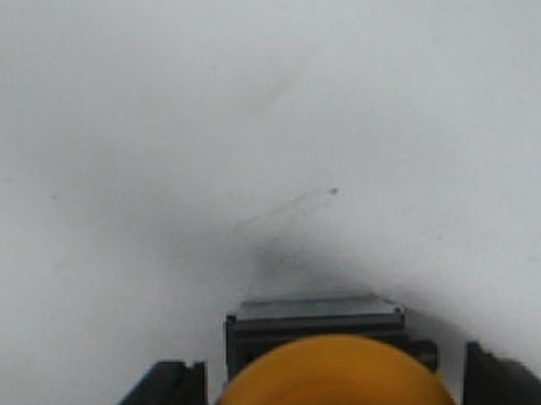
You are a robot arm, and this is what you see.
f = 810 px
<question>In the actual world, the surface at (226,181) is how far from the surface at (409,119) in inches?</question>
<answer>Around 1.7 in</answer>
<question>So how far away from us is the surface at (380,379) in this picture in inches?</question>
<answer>Around 4.5 in</answer>
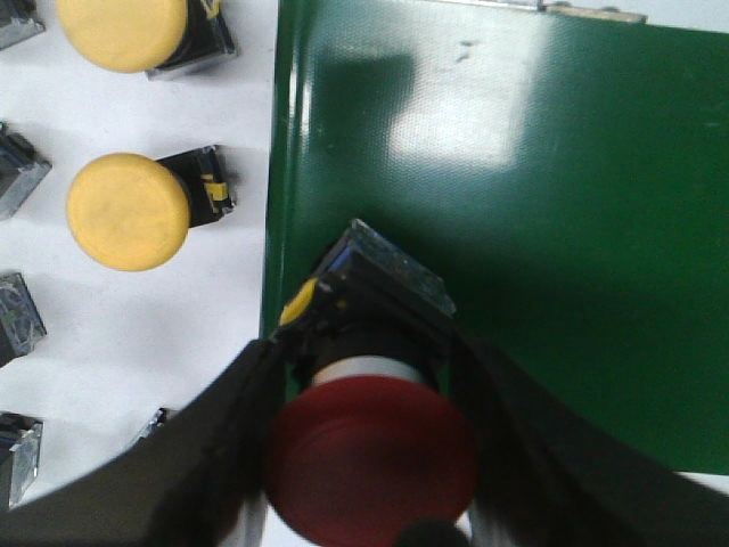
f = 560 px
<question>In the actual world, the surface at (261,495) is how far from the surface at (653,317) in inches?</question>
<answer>Around 5.9 in</answer>
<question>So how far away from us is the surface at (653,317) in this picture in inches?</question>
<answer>Around 7.6 in</answer>
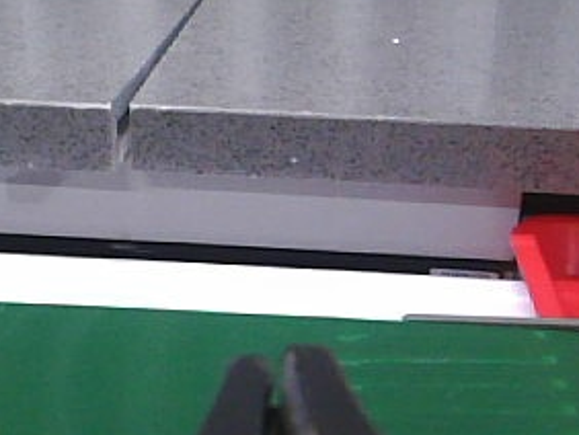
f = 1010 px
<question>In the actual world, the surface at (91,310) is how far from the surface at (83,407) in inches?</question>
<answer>Around 2.4 in</answer>
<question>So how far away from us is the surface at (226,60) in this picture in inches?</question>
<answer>Around 24.6 in</answer>
